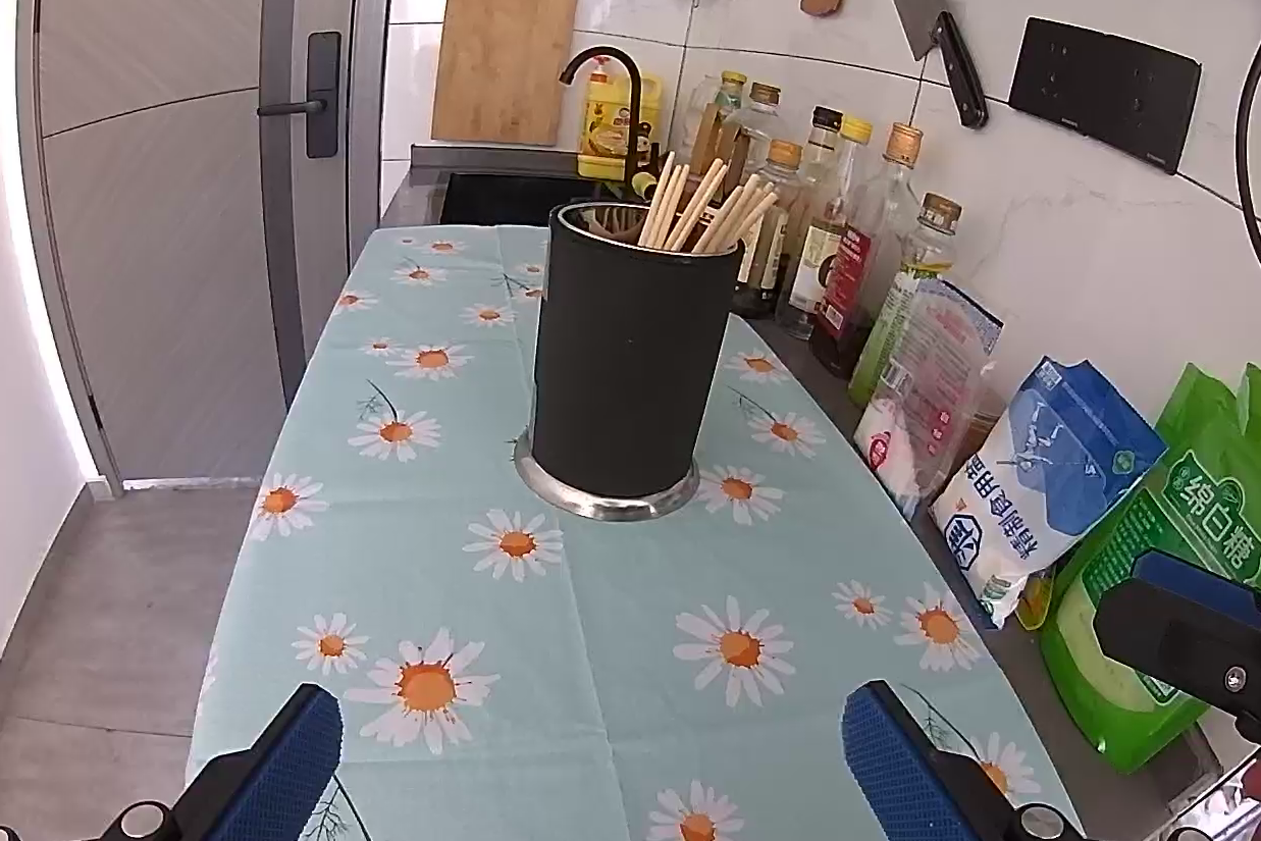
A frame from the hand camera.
Question: After turning the printed photo 360 degrees, which side of the cleaver seen at x=934, y=31 is the black tap seen at x=635, y=105 on, left or right?
Answer: left

Question: To put the black tap seen at x=635, y=105 on the opposite side of the cleaver seen at x=934, y=31 in the camera's view, should it be moved right or left?
Answer: right

